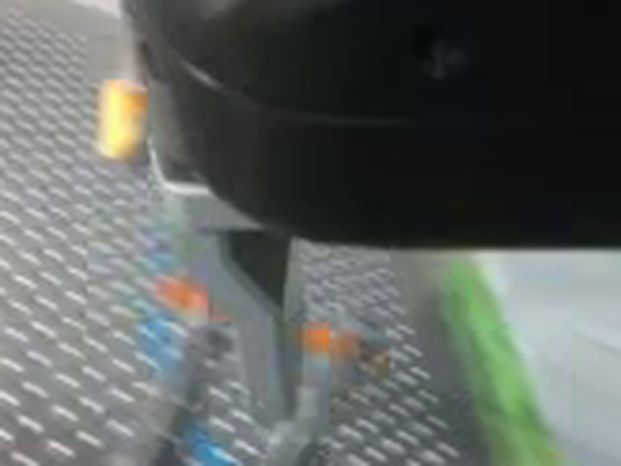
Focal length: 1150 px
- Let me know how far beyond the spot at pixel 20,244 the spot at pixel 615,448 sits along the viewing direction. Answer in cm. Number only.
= 8.6
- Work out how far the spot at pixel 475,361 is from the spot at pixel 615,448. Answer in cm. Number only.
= 8.8
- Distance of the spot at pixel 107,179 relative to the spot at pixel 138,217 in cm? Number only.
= 3.4
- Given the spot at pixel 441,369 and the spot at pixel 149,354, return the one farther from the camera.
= spot at pixel 441,369
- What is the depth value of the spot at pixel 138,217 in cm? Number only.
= 57.2
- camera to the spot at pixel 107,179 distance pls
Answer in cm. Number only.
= 59.5
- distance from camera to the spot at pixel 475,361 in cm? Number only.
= 59.6
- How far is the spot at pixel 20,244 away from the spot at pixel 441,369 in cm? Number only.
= 20.8
